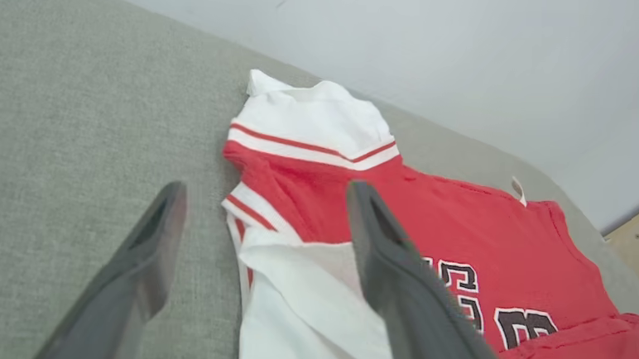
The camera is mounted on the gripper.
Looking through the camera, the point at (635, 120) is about 40.2 inches away.
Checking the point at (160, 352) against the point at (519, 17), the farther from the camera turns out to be the point at (519, 17).
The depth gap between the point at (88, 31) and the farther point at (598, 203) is 38.9 inches.
